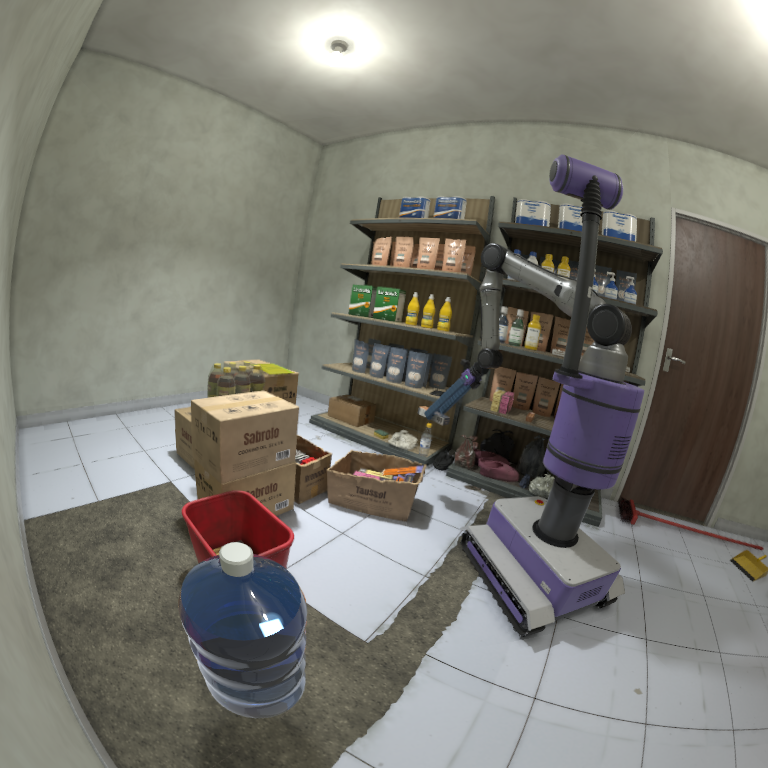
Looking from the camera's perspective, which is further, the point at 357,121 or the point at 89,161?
the point at 357,121

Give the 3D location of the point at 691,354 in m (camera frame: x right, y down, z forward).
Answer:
(1.986, -0.191, 1.577)

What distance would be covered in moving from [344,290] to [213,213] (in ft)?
4.323

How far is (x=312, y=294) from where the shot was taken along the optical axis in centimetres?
312.5

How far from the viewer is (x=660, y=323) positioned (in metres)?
1.642

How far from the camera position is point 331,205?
2914 mm

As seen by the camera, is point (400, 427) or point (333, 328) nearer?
point (400, 427)

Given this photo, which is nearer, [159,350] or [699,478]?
[699,478]

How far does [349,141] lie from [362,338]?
198.1 centimetres

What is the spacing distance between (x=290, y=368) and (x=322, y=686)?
299.7 centimetres

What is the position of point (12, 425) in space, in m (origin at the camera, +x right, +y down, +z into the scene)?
(-2.047, 0.229, 1.071)

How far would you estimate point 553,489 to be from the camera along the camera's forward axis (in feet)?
3.571

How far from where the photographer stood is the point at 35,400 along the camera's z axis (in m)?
1.406

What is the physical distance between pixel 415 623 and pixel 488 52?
9.018 feet

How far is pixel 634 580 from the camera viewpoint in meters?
1.092

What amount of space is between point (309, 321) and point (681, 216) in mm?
3216

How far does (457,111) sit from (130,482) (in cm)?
319.6

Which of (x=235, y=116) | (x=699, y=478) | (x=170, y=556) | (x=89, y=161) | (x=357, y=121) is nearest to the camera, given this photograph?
(x=170, y=556)

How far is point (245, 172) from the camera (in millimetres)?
2345

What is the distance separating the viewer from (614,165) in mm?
1623

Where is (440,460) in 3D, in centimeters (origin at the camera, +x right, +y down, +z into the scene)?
(36.7, 49.6, 216.4)

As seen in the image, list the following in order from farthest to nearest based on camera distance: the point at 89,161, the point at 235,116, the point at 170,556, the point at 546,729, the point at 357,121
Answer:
the point at 357,121
the point at 235,116
the point at 89,161
the point at 170,556
the point at 546,729

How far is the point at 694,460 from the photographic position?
1.592 metres
